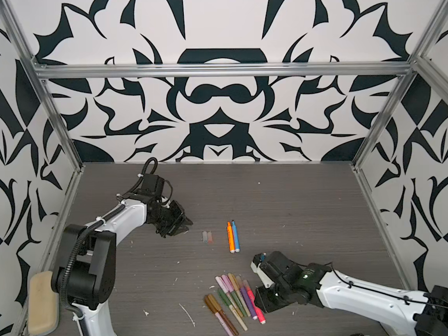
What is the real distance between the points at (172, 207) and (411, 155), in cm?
78.9
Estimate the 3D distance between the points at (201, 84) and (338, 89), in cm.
47.4
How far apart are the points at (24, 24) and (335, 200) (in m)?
1.184
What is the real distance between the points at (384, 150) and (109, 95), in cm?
102.8
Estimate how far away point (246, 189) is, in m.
1.231
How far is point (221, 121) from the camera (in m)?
1.116
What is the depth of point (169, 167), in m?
1.246
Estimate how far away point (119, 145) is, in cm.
120.3
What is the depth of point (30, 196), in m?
0.959
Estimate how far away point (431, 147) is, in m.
0.881
